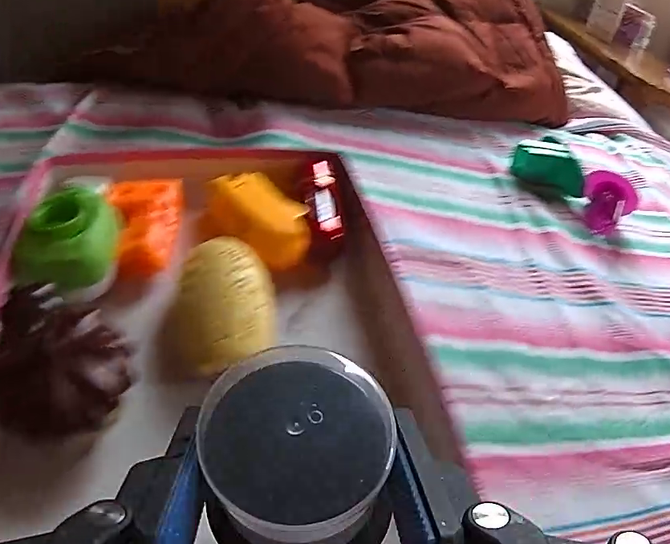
Measured from the camera, the closer of the spot at 312,391 and the spot at 440,449 is the spot at 312,391.
Measured from the camera, the closer of the spot at 308,461 and the spot at 197,249 is the spot at 308,461.
Measured from the camera, the closer of the spot at 371,195 and the spot at 384,273 is the spot at 384,273.
